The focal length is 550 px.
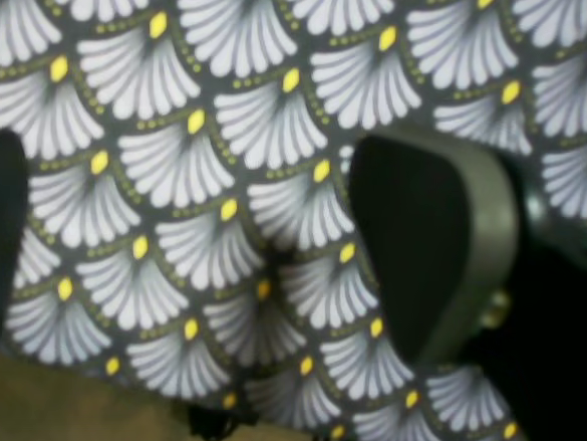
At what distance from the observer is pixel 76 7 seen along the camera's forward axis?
129 millimetres

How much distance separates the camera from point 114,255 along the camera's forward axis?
15.2cm

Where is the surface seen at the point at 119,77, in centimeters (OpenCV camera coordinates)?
(-4.6, -3.8, 13.7)

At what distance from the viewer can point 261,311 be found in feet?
0.55

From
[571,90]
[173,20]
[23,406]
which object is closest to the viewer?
[173,20]

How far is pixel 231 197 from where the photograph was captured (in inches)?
6.09

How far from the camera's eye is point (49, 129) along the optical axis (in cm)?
13.7

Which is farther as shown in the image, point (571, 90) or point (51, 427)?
point (51, 427)

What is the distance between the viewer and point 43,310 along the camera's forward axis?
5.96 inches

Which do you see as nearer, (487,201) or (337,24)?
(487,201)

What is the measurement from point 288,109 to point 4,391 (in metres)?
1.06

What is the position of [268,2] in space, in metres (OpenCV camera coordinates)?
(-0.007, -0.057, 0.140)

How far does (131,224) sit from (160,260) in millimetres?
14

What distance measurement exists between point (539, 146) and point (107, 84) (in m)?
0.12

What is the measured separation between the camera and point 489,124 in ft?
0.54

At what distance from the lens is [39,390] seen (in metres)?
0.99

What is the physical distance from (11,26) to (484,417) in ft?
0.61

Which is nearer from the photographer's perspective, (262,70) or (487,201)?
(487,201)

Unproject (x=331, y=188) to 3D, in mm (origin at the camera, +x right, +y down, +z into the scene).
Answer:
(10, -9, 161)

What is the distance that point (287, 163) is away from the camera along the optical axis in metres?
0.15

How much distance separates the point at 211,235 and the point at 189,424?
101.1cm

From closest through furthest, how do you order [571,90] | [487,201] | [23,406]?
[487,201], [571,90], [23,406]
